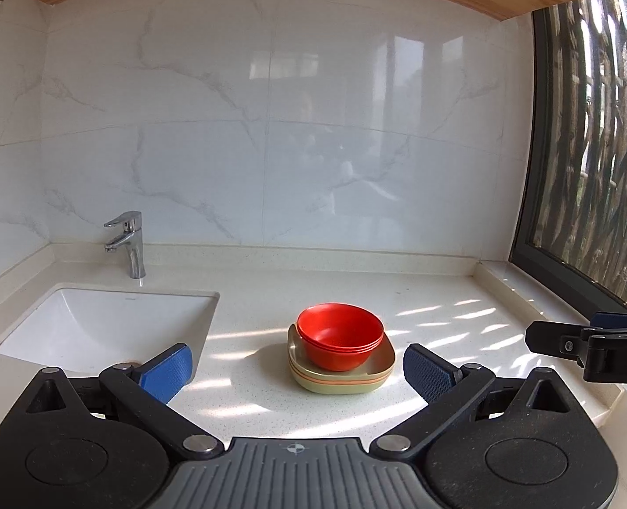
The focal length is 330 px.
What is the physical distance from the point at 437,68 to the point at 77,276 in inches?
35.14

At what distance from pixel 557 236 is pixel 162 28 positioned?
980mm

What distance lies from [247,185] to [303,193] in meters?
0.111

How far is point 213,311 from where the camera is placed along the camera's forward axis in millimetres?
555

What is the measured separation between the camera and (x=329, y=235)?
0.668 m

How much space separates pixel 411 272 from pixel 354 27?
1.789 feet

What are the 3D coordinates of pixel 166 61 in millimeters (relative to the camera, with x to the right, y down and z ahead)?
(-275, -373, 494)

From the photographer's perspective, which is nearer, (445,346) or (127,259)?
(445,346)

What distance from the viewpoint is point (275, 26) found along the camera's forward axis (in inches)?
19.74

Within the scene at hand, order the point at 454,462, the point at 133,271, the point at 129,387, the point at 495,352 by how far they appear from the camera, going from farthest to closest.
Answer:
the point at 133,271
the point at 495,352
the point at 129,387
the point at 454,462

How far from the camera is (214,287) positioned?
625 mm

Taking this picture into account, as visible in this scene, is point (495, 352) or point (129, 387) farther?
point (495, 352)

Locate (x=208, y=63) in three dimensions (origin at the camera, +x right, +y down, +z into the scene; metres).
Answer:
(-0.192, -0.363, 0.511)

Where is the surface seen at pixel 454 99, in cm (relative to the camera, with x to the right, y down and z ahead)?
(30.4, -33.7, 59.5)

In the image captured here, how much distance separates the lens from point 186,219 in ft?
2.015

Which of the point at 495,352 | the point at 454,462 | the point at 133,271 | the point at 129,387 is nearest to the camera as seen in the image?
the point at 454,462

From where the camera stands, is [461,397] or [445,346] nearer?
[461,397]

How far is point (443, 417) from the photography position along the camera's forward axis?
0.067m

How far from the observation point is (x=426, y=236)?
70.0 centimetres

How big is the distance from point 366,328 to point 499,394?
327 mm

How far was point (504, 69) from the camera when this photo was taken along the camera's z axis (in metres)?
0.577

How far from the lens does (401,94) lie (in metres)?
0.582

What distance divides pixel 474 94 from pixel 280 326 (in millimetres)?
633
